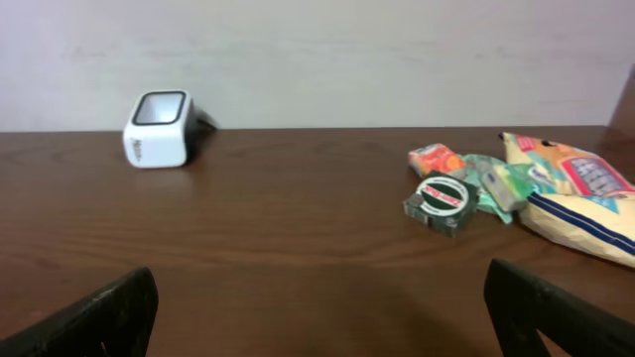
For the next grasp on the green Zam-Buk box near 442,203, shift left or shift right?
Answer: right
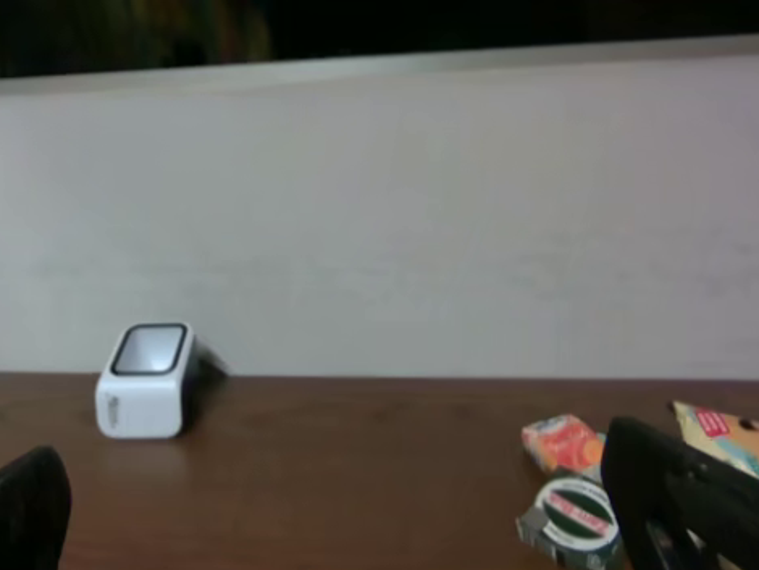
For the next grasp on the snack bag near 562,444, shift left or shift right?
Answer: right
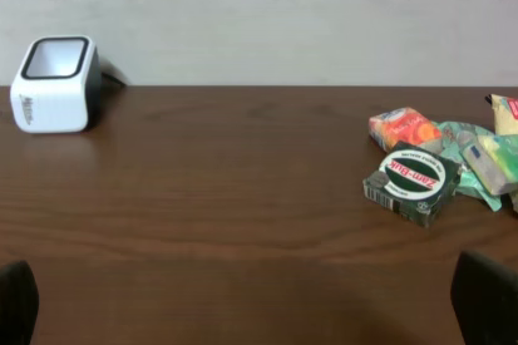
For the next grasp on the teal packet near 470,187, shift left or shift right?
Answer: right
